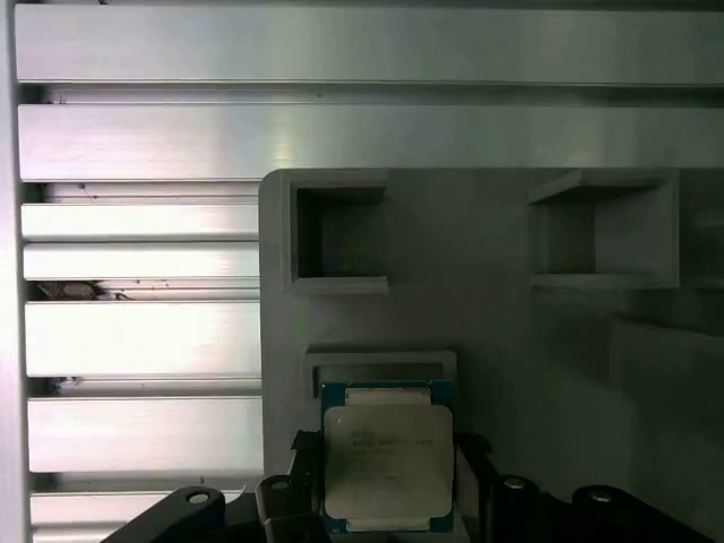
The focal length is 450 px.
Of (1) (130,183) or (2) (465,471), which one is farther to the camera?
(1) (130,183)

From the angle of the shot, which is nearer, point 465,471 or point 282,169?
point 465,471

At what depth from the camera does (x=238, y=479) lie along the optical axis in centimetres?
18.5

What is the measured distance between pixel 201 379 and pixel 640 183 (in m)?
0.176

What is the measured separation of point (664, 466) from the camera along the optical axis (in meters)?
0.184

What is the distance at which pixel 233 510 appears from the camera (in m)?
0.103

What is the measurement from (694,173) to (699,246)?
0.030 meters

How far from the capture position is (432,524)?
0.473 ft

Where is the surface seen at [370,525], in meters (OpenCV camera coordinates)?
(0.003, 0.080, 0.143)

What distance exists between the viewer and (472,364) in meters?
0.180

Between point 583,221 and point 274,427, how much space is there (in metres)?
0.148

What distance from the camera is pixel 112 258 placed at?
0.597 feet

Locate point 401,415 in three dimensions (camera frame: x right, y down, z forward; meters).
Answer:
(0.012, 0.044, 0.143)

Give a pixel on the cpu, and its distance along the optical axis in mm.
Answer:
(387, 447), 142 mm

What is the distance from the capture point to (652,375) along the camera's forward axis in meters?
0.174

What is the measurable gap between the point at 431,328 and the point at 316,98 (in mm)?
104

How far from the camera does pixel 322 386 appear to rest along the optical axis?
0.475 ft
